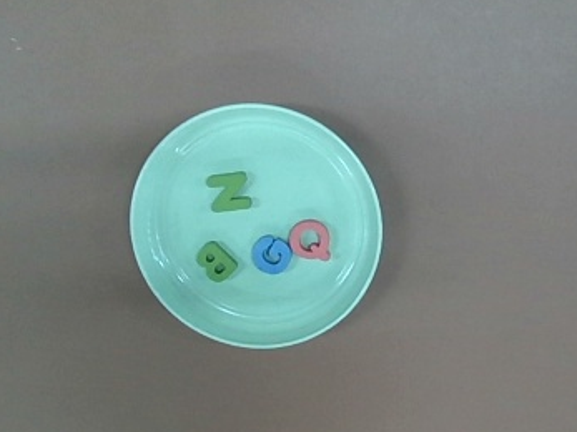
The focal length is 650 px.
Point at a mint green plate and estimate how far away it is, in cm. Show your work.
Position in the image: (303, 173)
Edge pixels: (166, 137), (345, 316)
Apparent size = √((345 − 166)² + (316 − 137)²) = 253 px
Physical size ≈ 19.7 cm
Distance = focal length × physical size / apparent size = 650 × 19.7 / 253 = 50.6 cm
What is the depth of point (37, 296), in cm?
54.5
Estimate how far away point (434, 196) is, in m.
0.531
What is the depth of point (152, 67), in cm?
49.5
